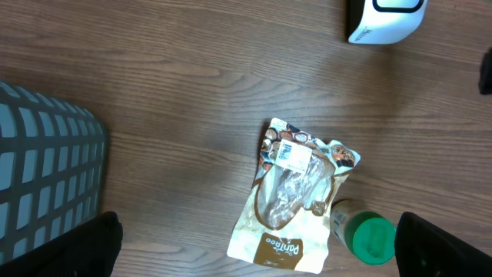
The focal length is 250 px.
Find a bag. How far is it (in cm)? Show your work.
Position in the image: (280, 233)
Opposite edges: (253, 187), (329, 212)
Size in the image = √((329 - 253)² + (212 - 187)²) = 80 px
Real size ≈ 12.9 cm
Depth = focal length · real size / size in the image = 250 · 12.9 / 80 = 40.3 cm
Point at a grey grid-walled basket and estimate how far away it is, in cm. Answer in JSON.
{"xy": [54, 135], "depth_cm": 22.2}
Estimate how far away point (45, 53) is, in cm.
36.6
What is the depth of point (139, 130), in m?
0.381
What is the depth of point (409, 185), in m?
0.419
